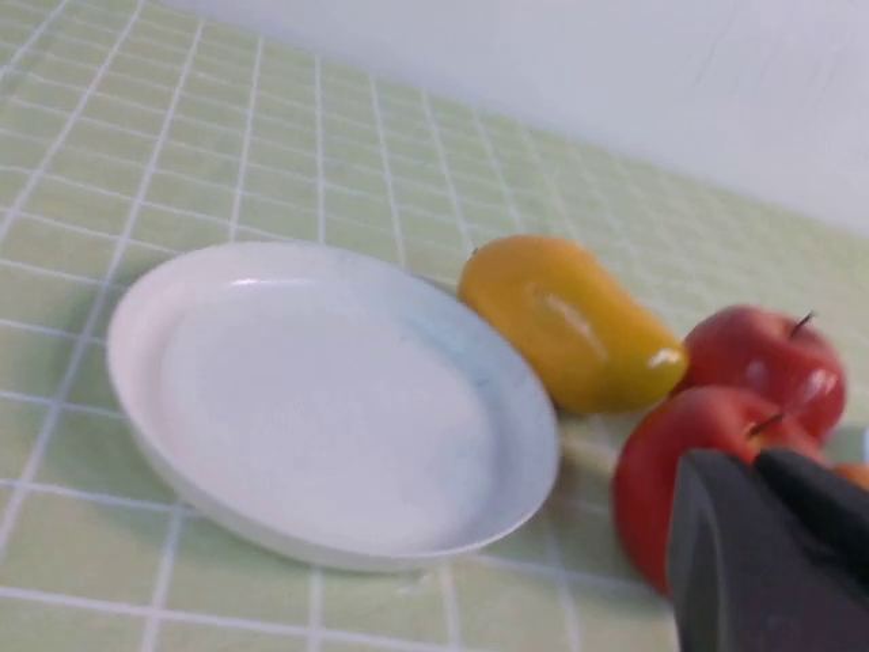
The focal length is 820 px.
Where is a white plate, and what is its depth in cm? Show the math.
Position in the image: (327, 400)
Opposite edges: (108, 339), (556, 476)
Apparent span = sqrt((556 - 108)**2 + (476 - 339)**2) = 468 px
Physical span ~ 17.6 cm
Distance from the camera = focal length * physical span / apparent span = 820 * 17.6 / 468 = 30.8 cm
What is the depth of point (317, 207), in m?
0.47
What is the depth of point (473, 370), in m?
0.39
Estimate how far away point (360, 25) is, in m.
0.68
